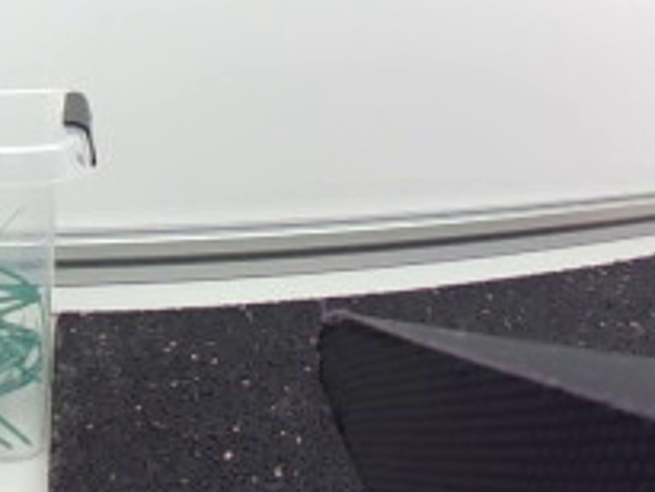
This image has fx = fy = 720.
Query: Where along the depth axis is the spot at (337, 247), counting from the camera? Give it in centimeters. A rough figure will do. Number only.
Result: 66
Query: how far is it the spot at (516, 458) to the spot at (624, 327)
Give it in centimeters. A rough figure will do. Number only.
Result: 53
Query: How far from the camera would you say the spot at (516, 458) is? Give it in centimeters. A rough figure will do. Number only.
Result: 6
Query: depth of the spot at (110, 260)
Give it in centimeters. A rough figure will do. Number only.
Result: 59
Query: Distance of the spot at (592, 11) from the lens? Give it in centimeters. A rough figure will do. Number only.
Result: 72
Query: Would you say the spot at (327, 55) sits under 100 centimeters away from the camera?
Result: Yes
